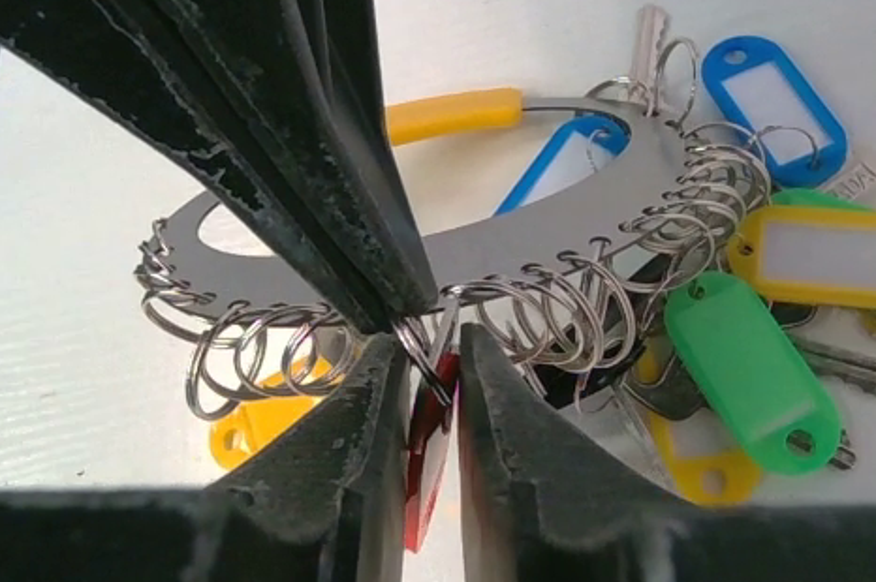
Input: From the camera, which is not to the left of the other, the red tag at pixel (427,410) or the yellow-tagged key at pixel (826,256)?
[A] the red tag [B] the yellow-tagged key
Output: B
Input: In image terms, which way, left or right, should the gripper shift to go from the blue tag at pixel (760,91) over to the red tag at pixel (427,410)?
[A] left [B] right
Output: A
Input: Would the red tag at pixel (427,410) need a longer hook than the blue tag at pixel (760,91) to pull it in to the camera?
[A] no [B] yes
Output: A
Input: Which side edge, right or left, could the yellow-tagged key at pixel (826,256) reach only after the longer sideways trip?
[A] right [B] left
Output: B
